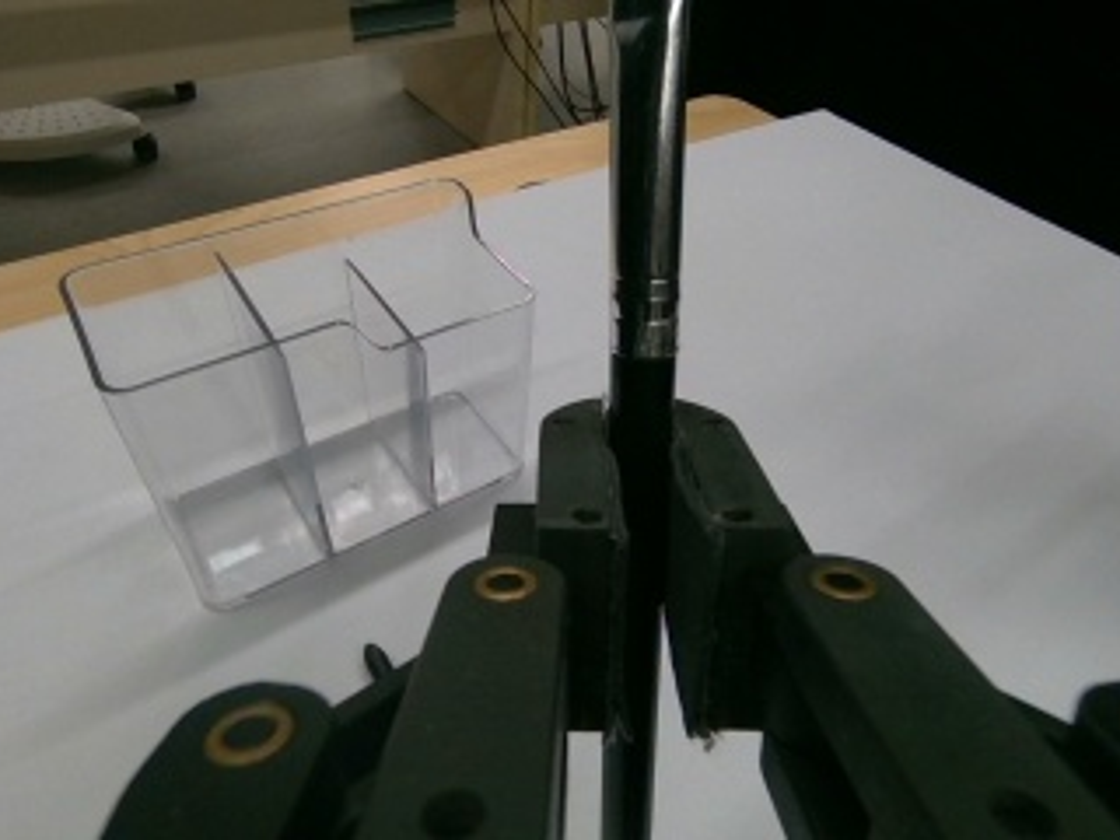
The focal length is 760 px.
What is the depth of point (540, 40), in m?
1.669
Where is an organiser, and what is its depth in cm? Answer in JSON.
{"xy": [309, 341], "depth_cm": 20.6}
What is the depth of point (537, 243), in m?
0.431
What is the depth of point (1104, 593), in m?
0.281
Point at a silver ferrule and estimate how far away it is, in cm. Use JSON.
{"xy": [663, 78], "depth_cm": 6.7}
